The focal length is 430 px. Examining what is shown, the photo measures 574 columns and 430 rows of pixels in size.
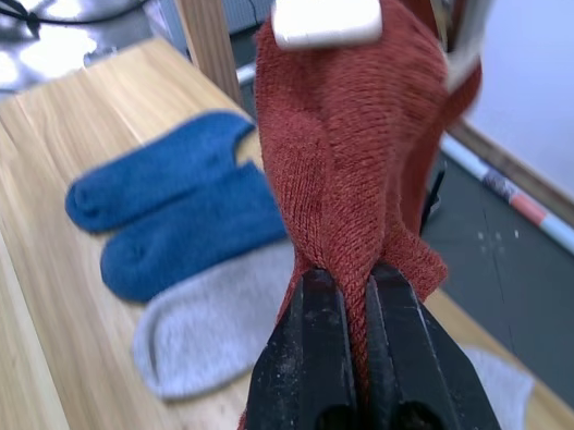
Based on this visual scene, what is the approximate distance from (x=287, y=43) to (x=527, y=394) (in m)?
0.270

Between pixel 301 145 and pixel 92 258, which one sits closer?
pixel 301 145

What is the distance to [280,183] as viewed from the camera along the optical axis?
10.8 cm

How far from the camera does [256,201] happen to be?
0.384 meters

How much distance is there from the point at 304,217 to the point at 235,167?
0.317 m

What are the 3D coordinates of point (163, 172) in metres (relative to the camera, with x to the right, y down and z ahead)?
(-0.118, -0.041, 0.414)

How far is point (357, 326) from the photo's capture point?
77 millimetres

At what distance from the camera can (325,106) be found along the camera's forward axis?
105 mm

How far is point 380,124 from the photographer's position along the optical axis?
3.85 inches

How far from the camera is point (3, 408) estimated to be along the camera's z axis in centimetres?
29.0

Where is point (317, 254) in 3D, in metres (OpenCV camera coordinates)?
(0.007, 0.009, 0.094)

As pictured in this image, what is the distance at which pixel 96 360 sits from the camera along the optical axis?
0.309 metres

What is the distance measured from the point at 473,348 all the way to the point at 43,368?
1.010 feet

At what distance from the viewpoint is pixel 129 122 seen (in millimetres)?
476

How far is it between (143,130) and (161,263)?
0.614 feet

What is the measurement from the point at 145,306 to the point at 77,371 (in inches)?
2.48

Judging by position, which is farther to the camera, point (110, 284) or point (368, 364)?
point (110, 284)

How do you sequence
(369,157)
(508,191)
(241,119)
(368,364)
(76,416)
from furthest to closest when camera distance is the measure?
(508,191) > (241,119) > (76,416) > (369,157) > (368,364)

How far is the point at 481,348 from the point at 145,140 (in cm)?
37.2

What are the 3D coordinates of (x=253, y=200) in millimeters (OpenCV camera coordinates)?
(-30, -13, 385)

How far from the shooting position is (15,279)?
0.361 meters

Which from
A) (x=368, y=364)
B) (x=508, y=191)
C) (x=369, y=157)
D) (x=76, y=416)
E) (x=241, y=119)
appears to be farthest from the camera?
(x=508, y=191)

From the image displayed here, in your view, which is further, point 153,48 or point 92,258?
point 153,48
